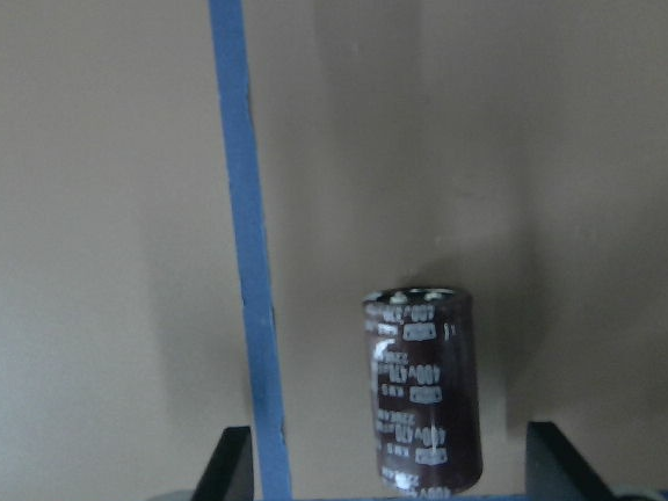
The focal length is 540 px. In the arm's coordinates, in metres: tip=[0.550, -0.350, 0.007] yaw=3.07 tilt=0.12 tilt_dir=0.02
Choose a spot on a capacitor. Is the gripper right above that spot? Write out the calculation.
Capacitor: pixel (422, 389)
Spot straight below the gripper: (385, 444)
Error right in the picture ~ 0.010 m
Error up in the picture ~ 0.025 m
Picture right, in the arm's axes = (cos(yaw), sin(yaw)) = (cos(3.07), sin(3.07)) = (-0.997, 0.072)
Picture up, in the arm's axes = (-sin(yaw), cos(yaw)) = (-0.072, -0.997)
Move = error right * picture right + error up * picture up = 0.010 * (-0.997, 0.072) + 0.025 * (-0.072, -0.997) = (-0.012, -0.024) m
Target = tip + move = (0.550, -0.350) + (-0.012, -0.024) = (0.538, -0.374) m
Length of the move = sqrt((-0.012)**2 + (-0.024)**2) = 0.027 m
Lined up (within 0.02 m)? 0.027 >= 0.02, so no
